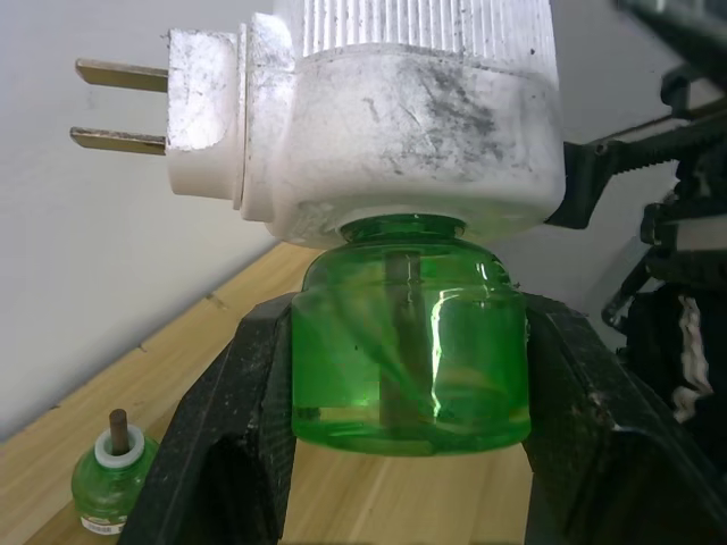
<question>Measure how far the white mosquito repellent heater near <399, 125> and pixel <403, 245> are from each other. Round it.</question>
<answer>0.02 metres</answer>
<question>Which is further into the scene, pixel <657, 125> or pixel <414, 500>?</question>
<answer>pixel <414, 500></answer>
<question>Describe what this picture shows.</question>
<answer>A black gripper holds a white plug-in device with a green liquid bottle fitted underneath, while another green bottle with a wick stands on a wooden surface and part of a robot arm shows at the right.</answer>
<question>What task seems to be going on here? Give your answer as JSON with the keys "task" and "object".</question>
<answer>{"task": "handling a plug-in device, possibly to change its refill bottle", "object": "white plug-in device with a green liquid bottle"}</answer>
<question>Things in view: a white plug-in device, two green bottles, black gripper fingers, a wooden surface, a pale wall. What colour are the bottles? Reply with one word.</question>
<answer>Green</answer>
<question>Which is further into the scene, pixel <391, 477> or the white mosquito repellent heater near <399, 125>?</question>
<answer>pixel <391, 477></answer>
